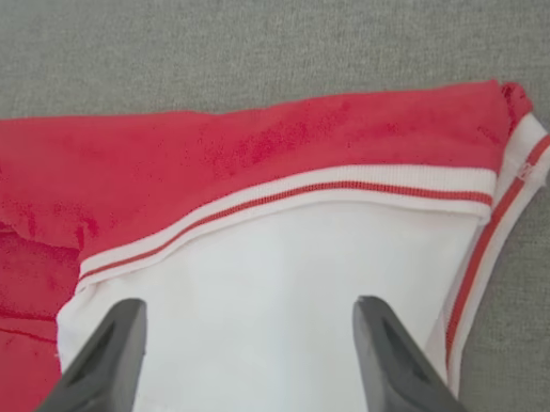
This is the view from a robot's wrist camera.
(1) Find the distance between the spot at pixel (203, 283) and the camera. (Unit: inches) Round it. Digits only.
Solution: 7
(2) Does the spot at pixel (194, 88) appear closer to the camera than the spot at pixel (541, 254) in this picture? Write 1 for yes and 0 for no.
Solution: 0
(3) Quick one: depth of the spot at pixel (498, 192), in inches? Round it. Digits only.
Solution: 7
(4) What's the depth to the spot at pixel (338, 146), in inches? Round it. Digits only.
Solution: 7
